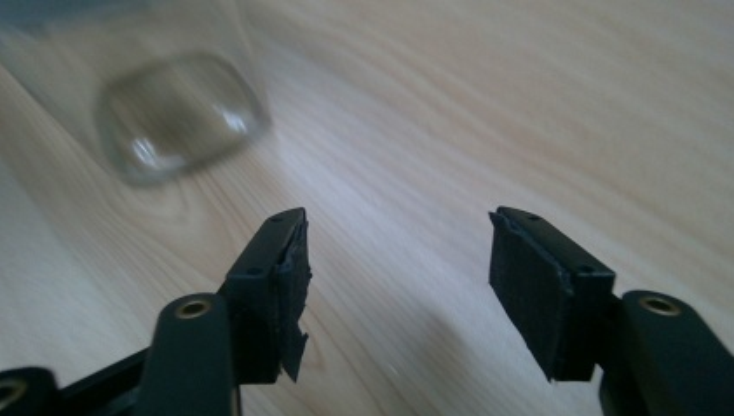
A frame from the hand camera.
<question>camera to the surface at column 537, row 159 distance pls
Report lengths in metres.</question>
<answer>Roughly 0.164 m</answer>
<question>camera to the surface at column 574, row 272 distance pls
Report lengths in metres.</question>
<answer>Roughly 0.067 m</answer>
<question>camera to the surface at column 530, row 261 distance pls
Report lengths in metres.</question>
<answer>Roughly 0.080 m</answer>
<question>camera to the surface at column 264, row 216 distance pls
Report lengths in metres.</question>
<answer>Roughly 0.146 m</answer>
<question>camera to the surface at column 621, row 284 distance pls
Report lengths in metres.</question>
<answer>Roughly 0.135 m</answer>
